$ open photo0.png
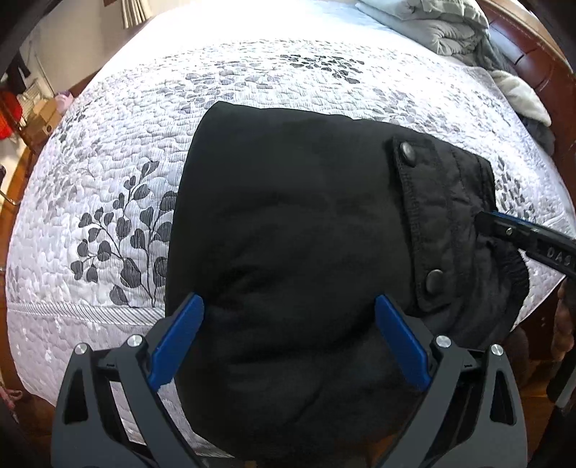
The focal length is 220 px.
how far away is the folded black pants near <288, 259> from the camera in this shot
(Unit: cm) approx. 10.5 centimeters
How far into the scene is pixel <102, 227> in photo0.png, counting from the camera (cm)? approx. 16.7 centimeters
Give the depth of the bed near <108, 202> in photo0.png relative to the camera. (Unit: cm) approx. 17.9 centimeters
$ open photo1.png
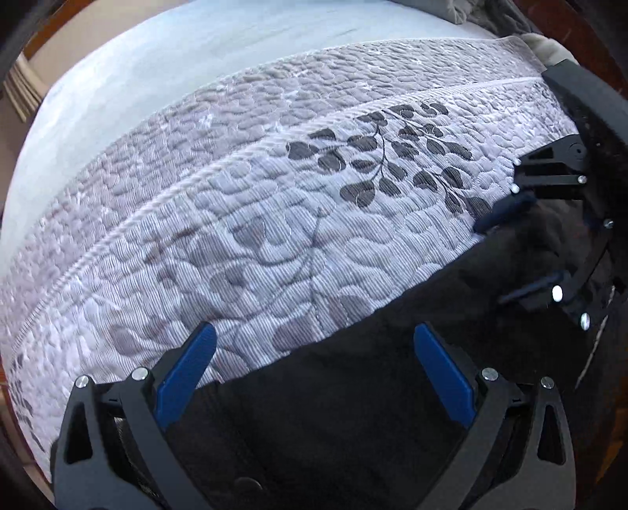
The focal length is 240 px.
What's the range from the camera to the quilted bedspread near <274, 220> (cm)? approx. 13.4 centimeters
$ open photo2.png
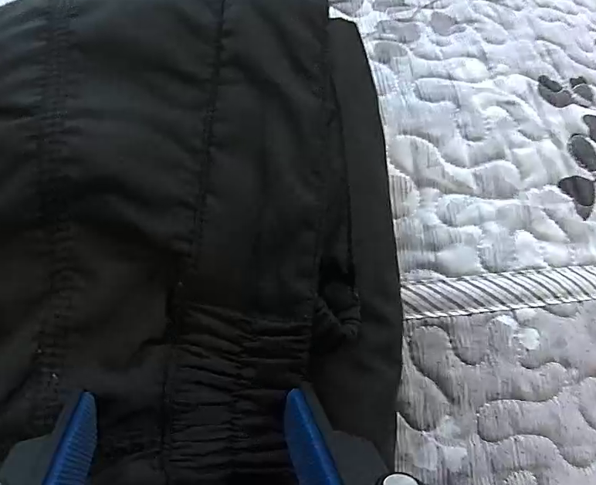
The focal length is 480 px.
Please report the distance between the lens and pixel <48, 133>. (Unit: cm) approx. 11.7 centimeters
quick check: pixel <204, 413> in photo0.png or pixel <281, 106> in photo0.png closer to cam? pixel <204, 413> in photo0.png
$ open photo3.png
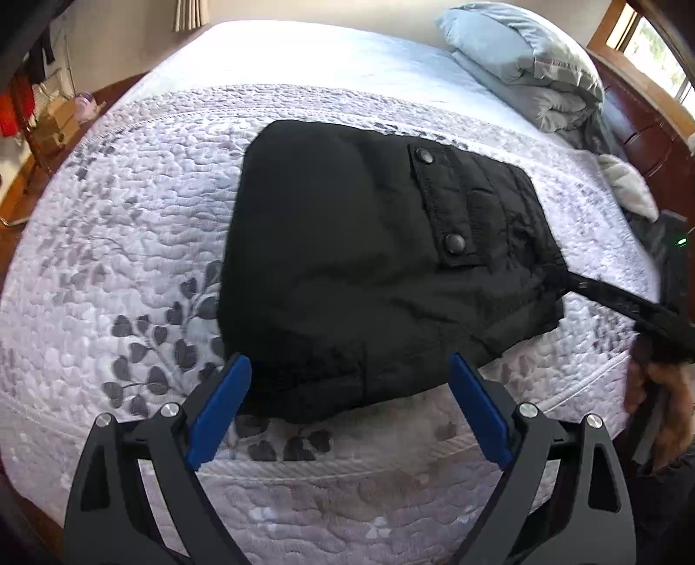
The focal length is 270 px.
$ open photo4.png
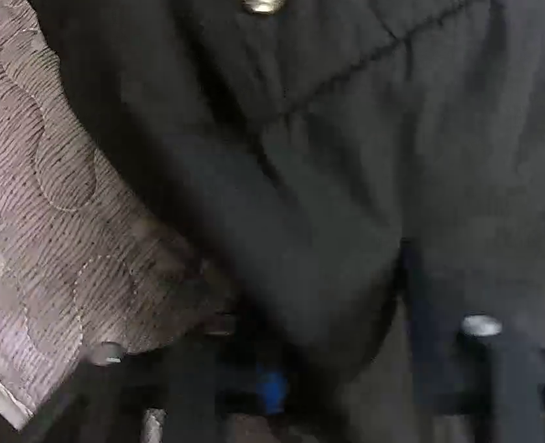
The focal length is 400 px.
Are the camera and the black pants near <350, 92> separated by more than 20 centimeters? no
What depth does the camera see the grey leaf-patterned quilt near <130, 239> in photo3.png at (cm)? approx. 19.3 centimeters
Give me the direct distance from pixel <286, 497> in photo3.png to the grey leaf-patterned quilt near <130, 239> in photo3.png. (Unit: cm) approx. 26.3 centimeters
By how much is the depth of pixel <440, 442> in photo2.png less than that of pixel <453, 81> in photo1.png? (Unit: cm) 4.9 centimeters
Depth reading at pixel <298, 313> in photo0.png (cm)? approx. 10.0 centimeters
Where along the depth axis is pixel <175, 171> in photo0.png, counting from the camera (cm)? approx. 19.9 centimeters
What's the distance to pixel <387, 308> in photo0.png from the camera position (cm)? approx. 9.3 centimeters
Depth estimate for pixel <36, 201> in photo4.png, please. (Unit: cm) approx. 12.0 centimeters
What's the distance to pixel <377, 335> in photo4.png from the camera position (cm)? approx. 10.6 centimeters
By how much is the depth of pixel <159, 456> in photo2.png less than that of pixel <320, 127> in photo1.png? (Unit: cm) 5.4 centimeters
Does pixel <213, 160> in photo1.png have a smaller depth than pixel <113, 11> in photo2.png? no
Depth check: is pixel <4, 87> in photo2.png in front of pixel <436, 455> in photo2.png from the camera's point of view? yes
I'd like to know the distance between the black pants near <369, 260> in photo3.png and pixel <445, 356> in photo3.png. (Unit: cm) approx. 7.8 centimeters
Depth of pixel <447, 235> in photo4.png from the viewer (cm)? approx. 11.3 centimeters
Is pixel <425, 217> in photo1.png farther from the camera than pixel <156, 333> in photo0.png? yes
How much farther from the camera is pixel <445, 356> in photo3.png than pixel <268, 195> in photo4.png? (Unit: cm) 6.1 centimeters
